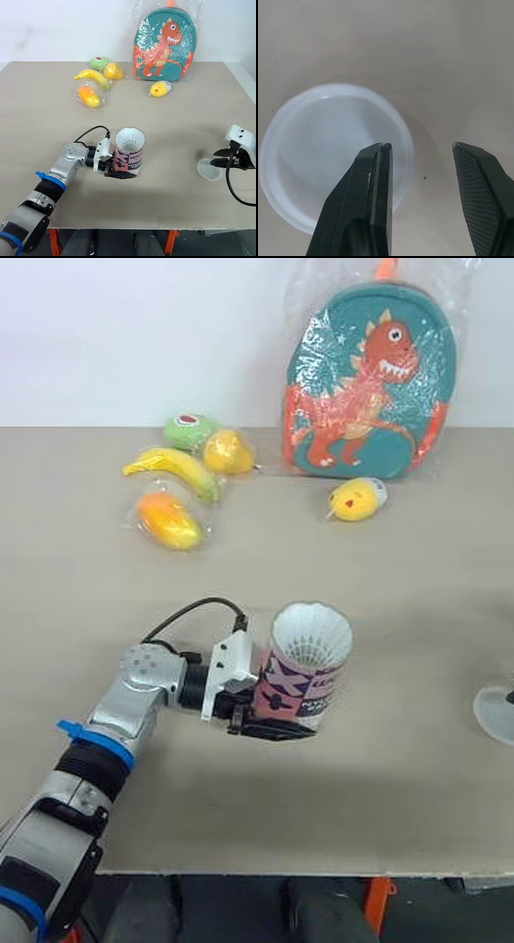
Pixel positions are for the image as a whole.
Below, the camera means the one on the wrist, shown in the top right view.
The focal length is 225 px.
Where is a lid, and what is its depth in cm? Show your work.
Location: (320, 139)
Edge pixels: (259, 175), (410, 133)
Span in pixels = sqrt((410 - 259)**2 + (175 - 133)**2) = 157 px
Actual span ~ 6.8 cm
Distance = focal length * actual span / span in pixels = 225 * 6.8 / 157 = 9.7 cm
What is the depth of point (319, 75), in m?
0.103
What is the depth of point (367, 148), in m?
0.087
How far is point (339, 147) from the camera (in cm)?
9.8
